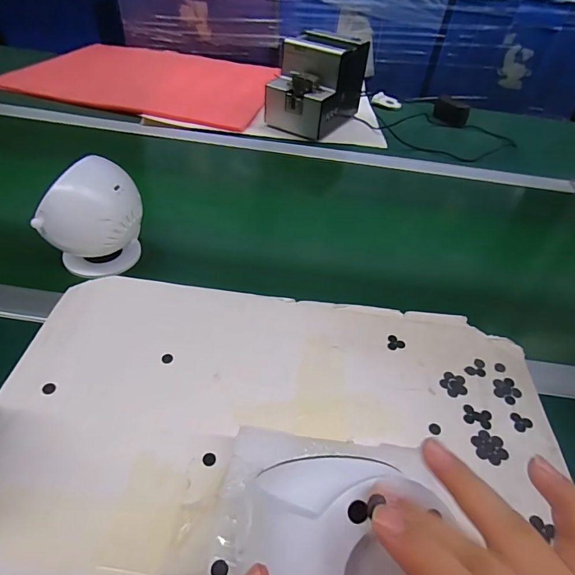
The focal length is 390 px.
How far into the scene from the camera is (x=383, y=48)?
39.61 inches

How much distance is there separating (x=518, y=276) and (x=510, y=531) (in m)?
0.89

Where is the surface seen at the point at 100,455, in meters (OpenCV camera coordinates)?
(-0.151, 0.135, 0.316)

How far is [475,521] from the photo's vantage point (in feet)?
0.52

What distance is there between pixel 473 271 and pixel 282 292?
0.57m

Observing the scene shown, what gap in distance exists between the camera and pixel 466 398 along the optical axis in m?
0.38

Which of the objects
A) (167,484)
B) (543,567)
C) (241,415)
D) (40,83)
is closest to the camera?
(543,567)

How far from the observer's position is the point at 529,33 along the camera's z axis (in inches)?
37.83

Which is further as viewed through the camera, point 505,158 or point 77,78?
point 77,78

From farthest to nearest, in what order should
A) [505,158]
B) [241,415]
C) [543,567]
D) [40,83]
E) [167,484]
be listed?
[40,83]
[505,158]
[241,415]
[167,484]
[543,567]

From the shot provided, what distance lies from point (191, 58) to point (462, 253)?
91.0 cm

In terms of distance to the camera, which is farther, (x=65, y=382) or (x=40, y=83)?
(x=40, y=83)

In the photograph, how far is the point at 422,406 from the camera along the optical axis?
0.37 meters

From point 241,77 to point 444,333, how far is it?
1005 mm

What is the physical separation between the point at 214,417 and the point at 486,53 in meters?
1.12

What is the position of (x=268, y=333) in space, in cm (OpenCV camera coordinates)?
(-1.9, 4.7, 40.2)

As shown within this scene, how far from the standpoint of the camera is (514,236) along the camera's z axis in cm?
92.7

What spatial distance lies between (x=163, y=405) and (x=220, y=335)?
0.09m

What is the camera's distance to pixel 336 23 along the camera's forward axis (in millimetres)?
995

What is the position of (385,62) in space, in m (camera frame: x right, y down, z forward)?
(0.257, -0.587, 1.025)

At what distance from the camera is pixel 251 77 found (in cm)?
113.6

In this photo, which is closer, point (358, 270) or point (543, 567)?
point (543, 567)

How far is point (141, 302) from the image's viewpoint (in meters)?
0.41
